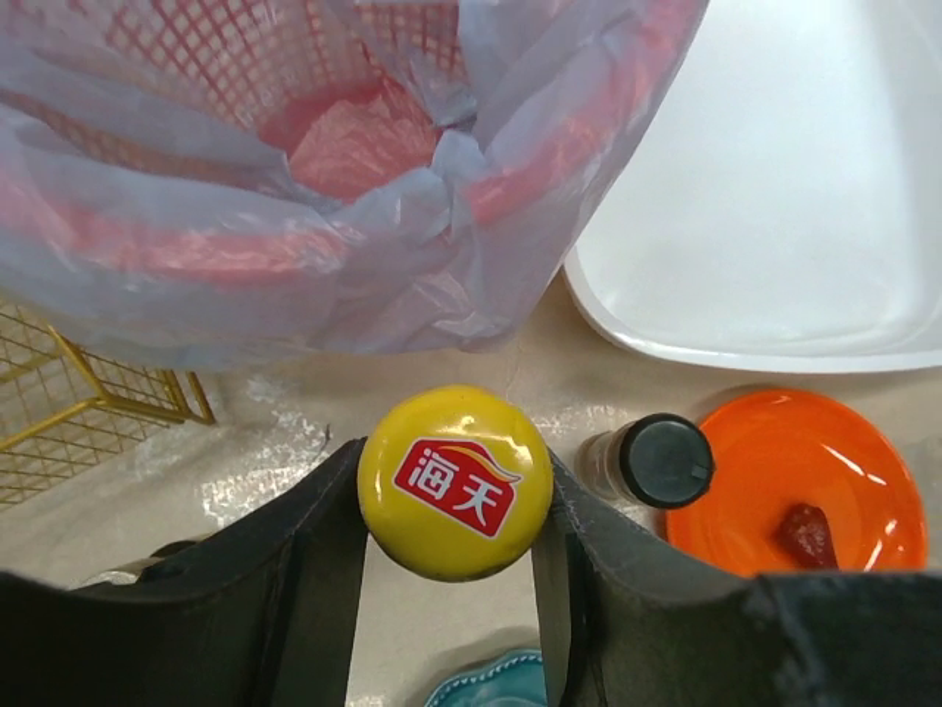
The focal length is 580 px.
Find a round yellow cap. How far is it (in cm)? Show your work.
Position in the image: (457, 470)
Edge pixels: (368, 440), (540, 526)
Size in pixels = √((540 − 368)² + (526 − 440)²) = 192 px
Physical size ≈ 3.4 cm
Depth = focal length × physical size / size in pixels = 580 × 3.4 / 192 = 10.3 cm
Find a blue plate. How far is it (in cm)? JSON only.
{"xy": [508, 681], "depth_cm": 30.0}
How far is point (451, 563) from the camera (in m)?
0.096
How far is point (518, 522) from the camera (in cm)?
9.7
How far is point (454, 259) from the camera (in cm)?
15.0
